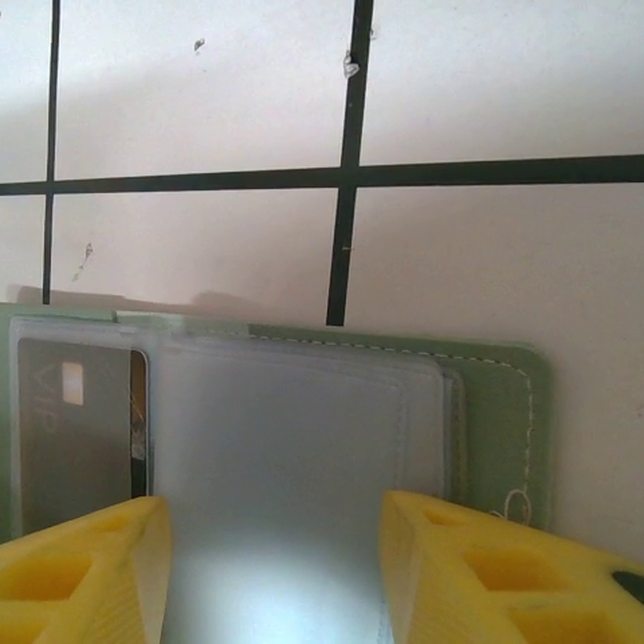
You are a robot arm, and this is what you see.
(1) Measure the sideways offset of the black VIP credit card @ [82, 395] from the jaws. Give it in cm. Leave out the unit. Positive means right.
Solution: -4.9
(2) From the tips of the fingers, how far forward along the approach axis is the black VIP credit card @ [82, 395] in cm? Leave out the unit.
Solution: 4.8
